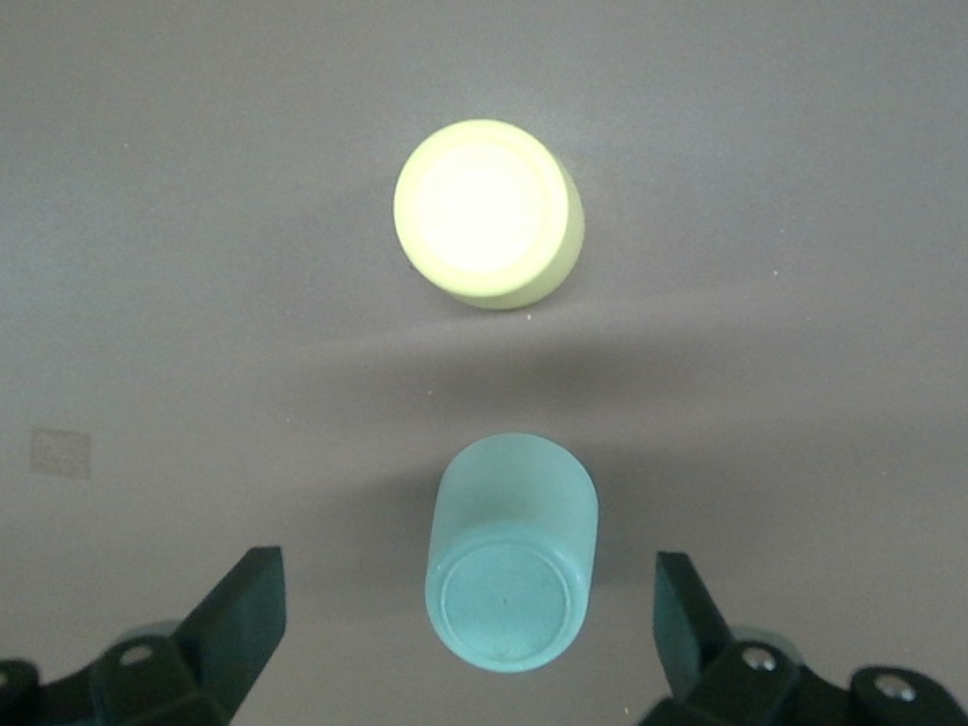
How far ahead of your fingertips is the yellow cup located at (484, 214), counting only the way the gripper faces? A rough figure will do. Use a full sentence.
Answer: In the pointing direction, the distance still to close between the jaws and the yellow cup located at (484, 214) is 5 cm.
Give the two-axis move, ignoring depth, that centers the gripper on the yellow cup located at (484, 214). A rough figure will do. Use a full sentence.
Answer: Centering the claw on the yellow cup located at (484, 214) means moving it 0 cm right and 9 cm up.
